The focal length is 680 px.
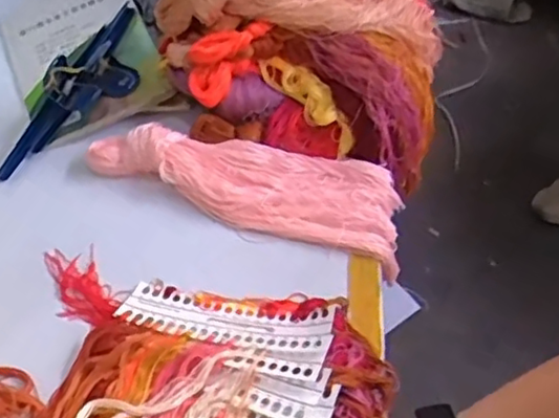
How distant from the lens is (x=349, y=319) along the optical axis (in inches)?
32.93

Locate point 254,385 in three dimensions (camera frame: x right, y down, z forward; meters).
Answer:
(-0.027, 0.190, 0.738)

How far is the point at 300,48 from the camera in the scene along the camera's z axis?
98.8 cm

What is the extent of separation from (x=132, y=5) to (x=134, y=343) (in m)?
0.599

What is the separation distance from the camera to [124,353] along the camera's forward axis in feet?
2.511

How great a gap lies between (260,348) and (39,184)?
0.422 m

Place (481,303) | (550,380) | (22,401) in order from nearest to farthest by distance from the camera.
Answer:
(550,380), (22,401), (481,303)

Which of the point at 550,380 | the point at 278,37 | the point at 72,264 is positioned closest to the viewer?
the point at 550,380

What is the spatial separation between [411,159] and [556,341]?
123.9 cm

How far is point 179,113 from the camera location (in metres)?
1.055

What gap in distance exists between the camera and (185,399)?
2.379 ft

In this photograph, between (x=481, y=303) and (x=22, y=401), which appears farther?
(x=481, y=303)

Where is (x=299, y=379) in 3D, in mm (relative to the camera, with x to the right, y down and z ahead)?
(21, 183, 732)

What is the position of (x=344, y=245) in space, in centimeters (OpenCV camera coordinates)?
(8.7, 4.9, 90.7)

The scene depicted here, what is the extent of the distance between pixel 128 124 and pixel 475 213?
4.026 ft

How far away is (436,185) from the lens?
1884 mm

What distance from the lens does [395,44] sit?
1024 mm

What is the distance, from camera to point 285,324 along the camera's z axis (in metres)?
0.805

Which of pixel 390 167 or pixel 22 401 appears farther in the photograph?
pixel 390 167

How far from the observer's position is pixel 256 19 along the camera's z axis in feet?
3.120

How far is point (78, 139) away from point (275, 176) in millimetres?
293

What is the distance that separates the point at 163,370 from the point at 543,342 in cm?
148.6

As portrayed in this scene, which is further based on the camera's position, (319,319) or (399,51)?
(399,51)
